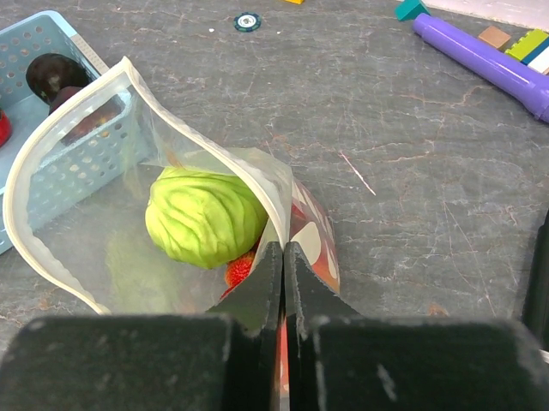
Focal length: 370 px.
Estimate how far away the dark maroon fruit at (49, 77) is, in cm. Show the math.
Physical size ≈ 6.4 cm
Endpoints: (29, 87), (78, 63)
Apparent size = √((78 − 29)² + (87 − 63)²) = 55 px
Distance from the camera = focal length × physical size / apparent size = 370 × 6.4 / 55 = 43.1 cm
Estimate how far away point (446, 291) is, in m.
0.362
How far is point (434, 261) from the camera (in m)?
0.376
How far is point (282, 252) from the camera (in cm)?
13.2
